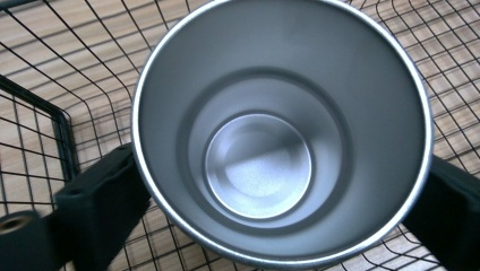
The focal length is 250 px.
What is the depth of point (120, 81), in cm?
14.7
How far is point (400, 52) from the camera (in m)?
0.067
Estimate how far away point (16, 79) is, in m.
0.164
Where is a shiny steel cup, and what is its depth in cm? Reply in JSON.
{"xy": [314, 164], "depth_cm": 12.7}
